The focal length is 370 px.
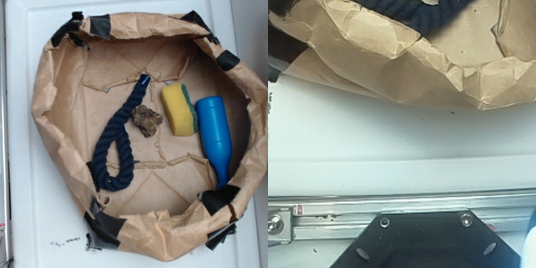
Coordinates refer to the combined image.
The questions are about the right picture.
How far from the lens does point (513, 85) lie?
20.0cm

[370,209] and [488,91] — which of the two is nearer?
[488,91]

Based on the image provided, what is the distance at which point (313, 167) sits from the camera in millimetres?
284

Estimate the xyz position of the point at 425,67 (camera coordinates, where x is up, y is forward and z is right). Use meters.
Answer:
(0.034, 0.187, 0.012)

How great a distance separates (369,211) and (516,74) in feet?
0.51

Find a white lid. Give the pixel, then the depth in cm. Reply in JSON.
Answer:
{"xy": [406, 144], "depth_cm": 28.8}

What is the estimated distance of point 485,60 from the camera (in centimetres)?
29.2

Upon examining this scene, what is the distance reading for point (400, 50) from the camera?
18.4 cm

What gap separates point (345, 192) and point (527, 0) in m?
0.21

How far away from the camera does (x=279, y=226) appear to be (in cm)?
28.7

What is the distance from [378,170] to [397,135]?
3.1 cm

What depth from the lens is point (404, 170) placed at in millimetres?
288

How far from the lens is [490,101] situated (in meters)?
0.20

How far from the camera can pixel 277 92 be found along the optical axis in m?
0.28

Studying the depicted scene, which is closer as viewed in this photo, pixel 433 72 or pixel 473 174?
pixel 433 72

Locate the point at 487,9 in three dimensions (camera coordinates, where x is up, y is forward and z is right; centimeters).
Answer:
(10.0, 29.1, 7.0)

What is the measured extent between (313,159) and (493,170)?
14.1 centimetres
